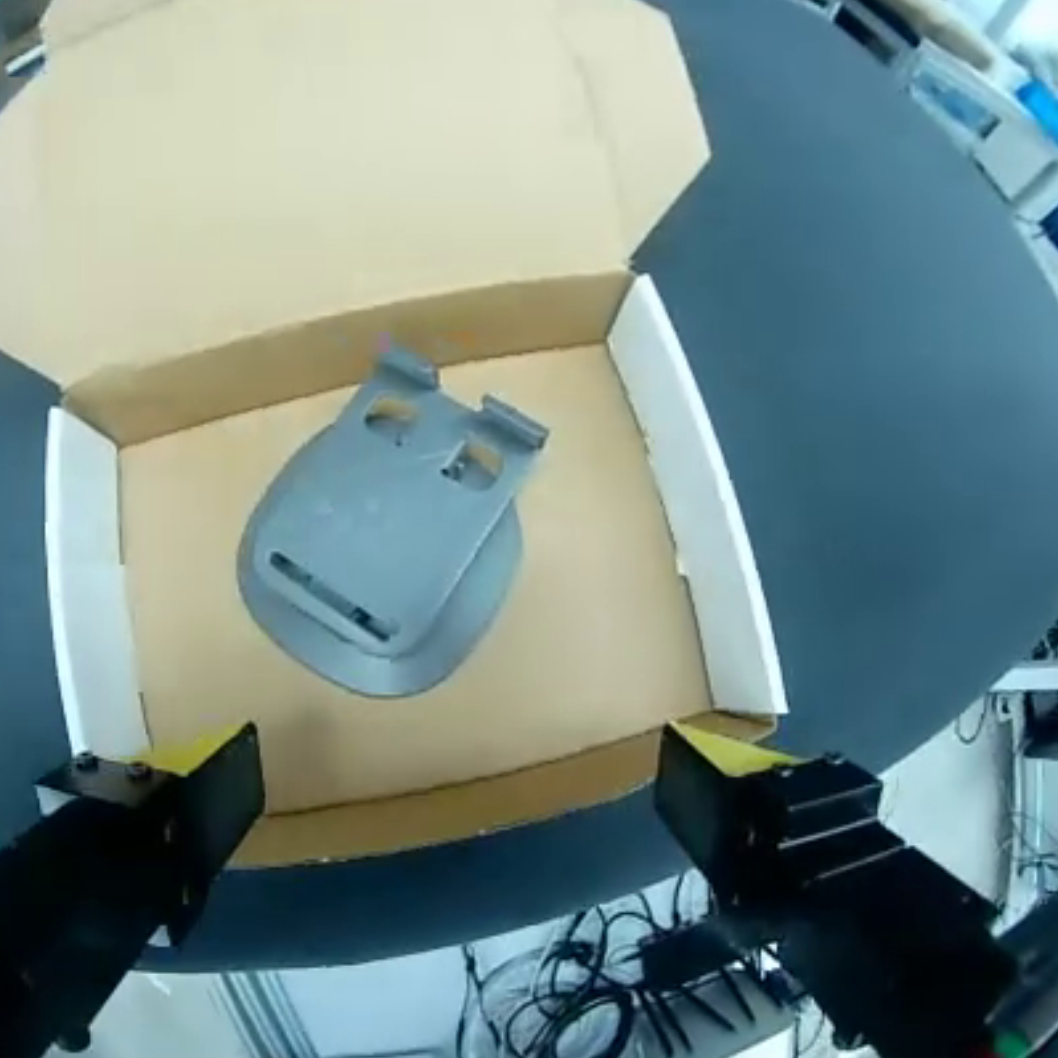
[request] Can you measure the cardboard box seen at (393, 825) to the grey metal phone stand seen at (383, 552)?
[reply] 8.2 cm
